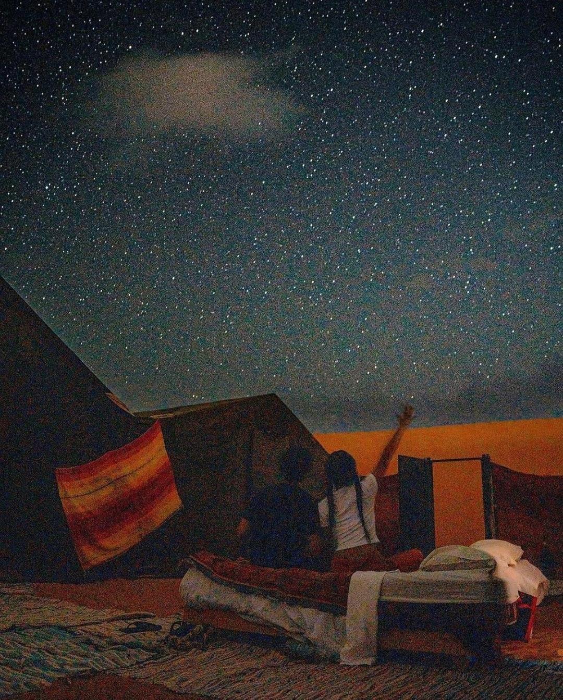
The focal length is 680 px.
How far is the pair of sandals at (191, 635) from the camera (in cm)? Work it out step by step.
Edges: (166, 635), (210, 635)
Actual size: about 19.2 cm
Size in pixels = 210 - 166 = 44 px
Distance = focal length * actual size / size in pixels = 680 * 19.2 / 44 = 296.7 cm
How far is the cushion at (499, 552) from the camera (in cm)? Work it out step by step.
Edges: (473, 542), (519, 560)
Actual size: about 23.1 cm
Size in pixels = sqrt((519 - 473)^2 + (560 - 542)^2) = 49 px
Distance = focal length * actual size / size in pixels = 680 * 23.1 / 49 = 320.6 cm
